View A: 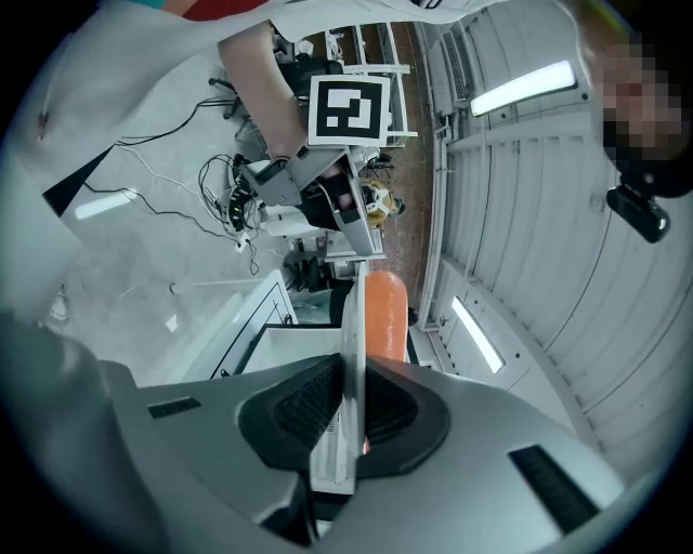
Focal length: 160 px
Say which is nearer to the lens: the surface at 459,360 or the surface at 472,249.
the surface at 472,249
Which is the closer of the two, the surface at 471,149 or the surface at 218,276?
the surface at 218,276
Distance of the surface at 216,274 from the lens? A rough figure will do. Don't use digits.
one hundred thirteen centimetres
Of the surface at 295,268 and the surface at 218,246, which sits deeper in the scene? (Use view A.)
the surface at 295,268
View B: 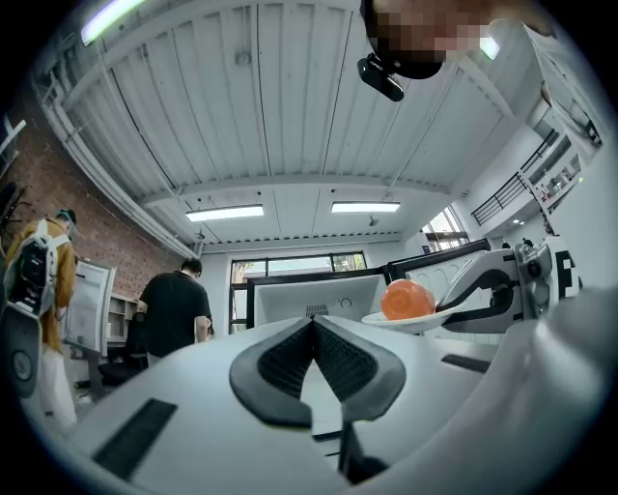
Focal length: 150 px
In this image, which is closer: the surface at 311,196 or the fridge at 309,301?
the fridge at 309,301
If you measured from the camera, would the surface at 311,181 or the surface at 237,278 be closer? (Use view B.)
the surface at 311,181
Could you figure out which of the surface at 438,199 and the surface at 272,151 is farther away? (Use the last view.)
the surface at 438,199
